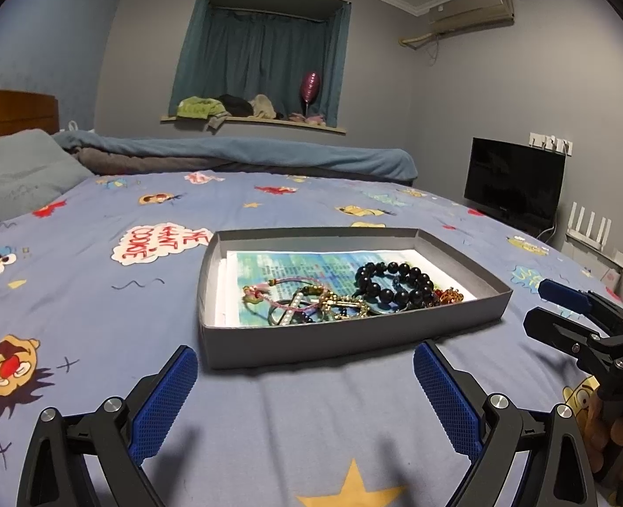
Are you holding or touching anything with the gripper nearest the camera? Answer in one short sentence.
No, its two blue-padded fingers are open and empty.

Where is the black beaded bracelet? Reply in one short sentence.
It is inside the shallow grey box on the bed.

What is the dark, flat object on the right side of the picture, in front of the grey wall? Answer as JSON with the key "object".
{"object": "black TV"}

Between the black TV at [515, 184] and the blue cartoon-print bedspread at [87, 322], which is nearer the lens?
the blue cartoon-print bedspread

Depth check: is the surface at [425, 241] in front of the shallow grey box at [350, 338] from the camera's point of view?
no

